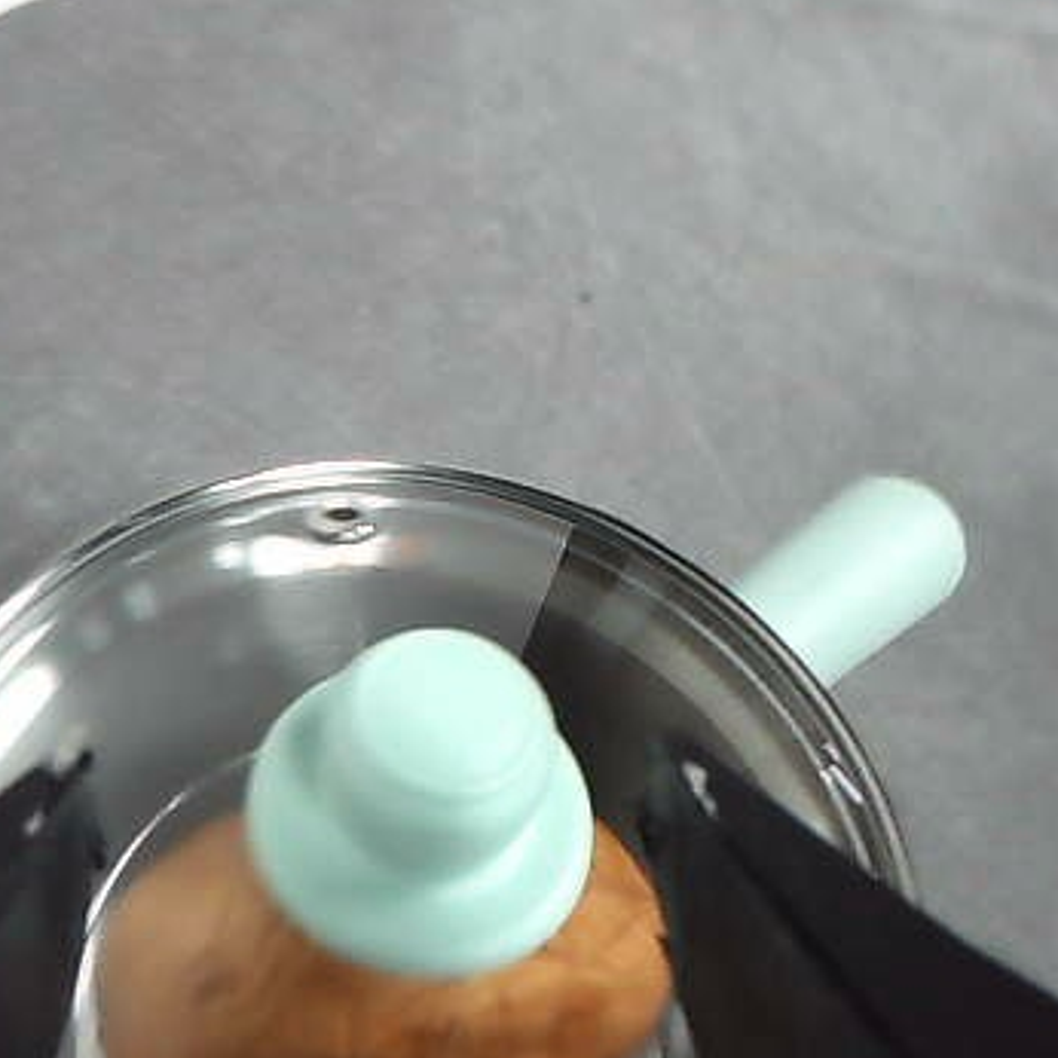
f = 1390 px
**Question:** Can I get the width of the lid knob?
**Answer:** Around 4.5 centimetres

